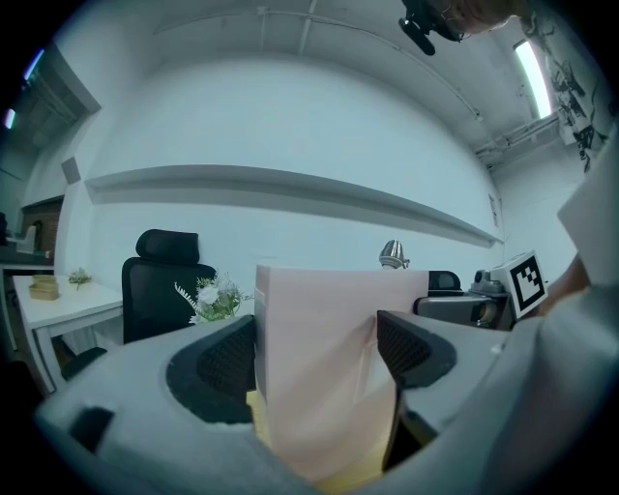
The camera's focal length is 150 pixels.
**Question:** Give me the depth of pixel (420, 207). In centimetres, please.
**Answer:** 89.7cm

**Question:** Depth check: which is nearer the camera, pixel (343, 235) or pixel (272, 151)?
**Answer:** Pixel (272, 151)

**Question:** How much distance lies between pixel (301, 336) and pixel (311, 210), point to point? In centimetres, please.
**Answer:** 78.8cm

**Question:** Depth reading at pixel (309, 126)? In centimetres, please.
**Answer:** 71.7cm

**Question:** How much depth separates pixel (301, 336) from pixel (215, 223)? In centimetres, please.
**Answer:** 61.4cm

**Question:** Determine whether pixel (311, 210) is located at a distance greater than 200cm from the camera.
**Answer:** Nope

